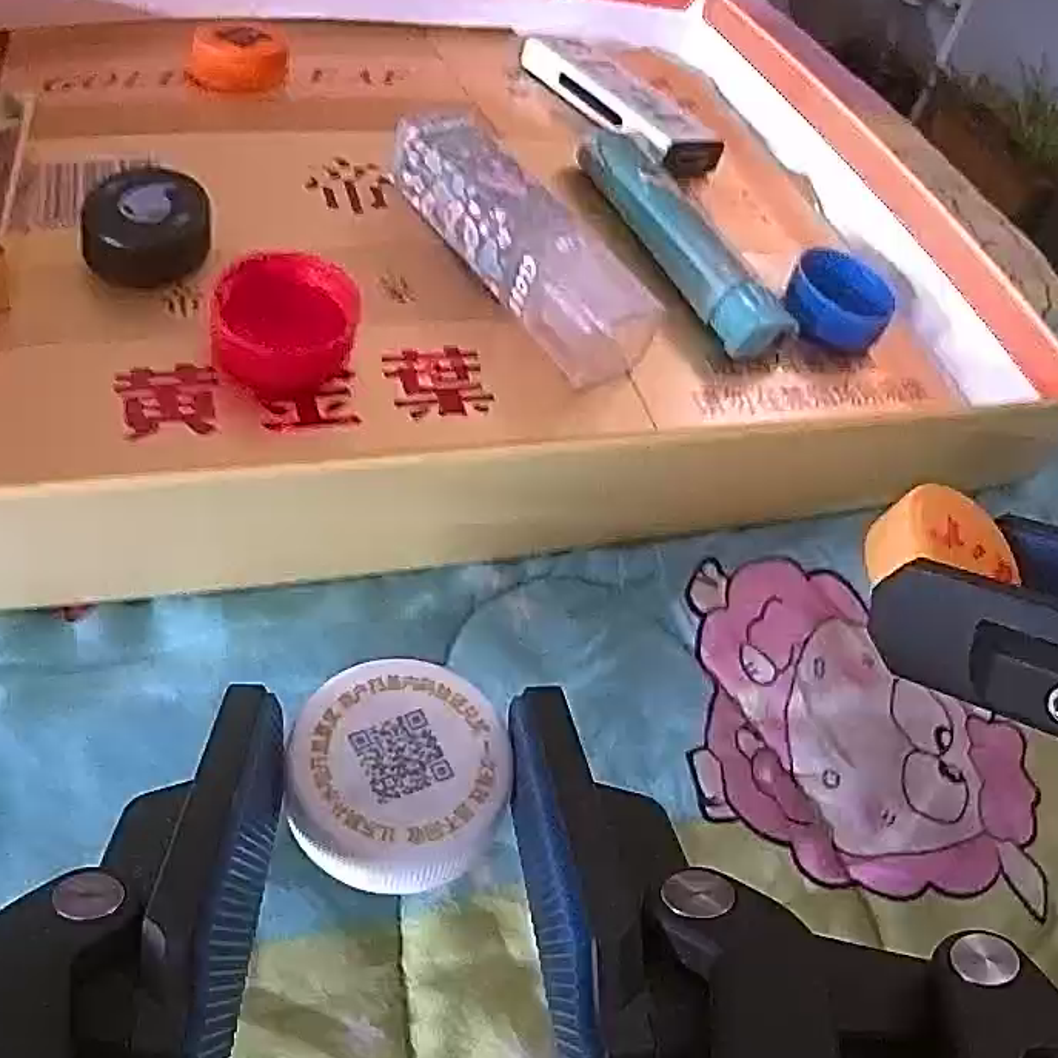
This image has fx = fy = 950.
<question>A tool is carried from the black cap @ <150, 220> straight over to the QR code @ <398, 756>. Does it head right or left in the picture?
A: right
B: left</question>
<answer>A</answer>
<question>To make 'the red cap @ <285, 311> is ___ the camera than the QR code' true, which would you put in the blank, farther from or closer to?
A: farther from
B: closer to</question>
<answer>A</answer>
<question>If someone meant to list the QR code and the orange cap @ <227, 54> from left to right but mistakenly went right to left, which would they name first, the QR code or the orange cap @ <227, 54>?
A: the QR code
B: the orange cap</question>
<answer>A</answer>
<question>After rotating the image 180 degrees, would the red cap @ <285, 311> be shown higher than the orange cap @ <227, 54>?
A: yes
B: no</question>
<answer>A</answer>
<question>Compared with the spot now at the image centre, does the black cap @ <150, 220> slip out of the picture later or earlier when the camera turns left?
A: later
B: earlier</question>
<answer>A</answer>
<question>After a pan to centre the orange cap @ <227, 54> that goes twice as far as needed, on which side of centre does the orange cap @ <227, 54> end up, right or left?
A: left
B: right</question>
<answer>B</answer>
